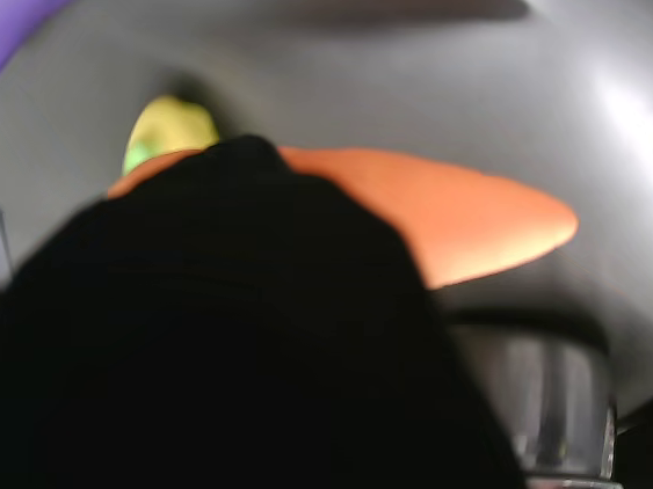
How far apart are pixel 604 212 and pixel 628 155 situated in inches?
1.33

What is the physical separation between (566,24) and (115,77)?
0.519 ft

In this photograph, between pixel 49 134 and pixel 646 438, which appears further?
pixel 646 438

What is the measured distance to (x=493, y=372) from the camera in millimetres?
238

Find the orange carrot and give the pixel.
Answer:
(470, 214)

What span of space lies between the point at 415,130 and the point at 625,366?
257 mm

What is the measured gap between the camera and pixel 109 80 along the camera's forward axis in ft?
0.56

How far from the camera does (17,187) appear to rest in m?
0.24

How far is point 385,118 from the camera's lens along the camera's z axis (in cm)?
16.8

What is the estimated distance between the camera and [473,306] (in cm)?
25.9

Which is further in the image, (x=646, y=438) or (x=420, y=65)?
(x=646, y=438)

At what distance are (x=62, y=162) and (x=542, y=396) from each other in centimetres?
26.9

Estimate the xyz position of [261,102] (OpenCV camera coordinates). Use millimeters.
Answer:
(-23, -50, 170)

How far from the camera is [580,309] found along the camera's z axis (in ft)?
0.81

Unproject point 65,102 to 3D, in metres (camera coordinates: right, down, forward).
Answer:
(-0.111, -0.060, 0.183)

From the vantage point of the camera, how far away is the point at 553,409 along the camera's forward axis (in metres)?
0.22

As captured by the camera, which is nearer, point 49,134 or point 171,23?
point 171,23

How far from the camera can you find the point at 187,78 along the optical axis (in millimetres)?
165
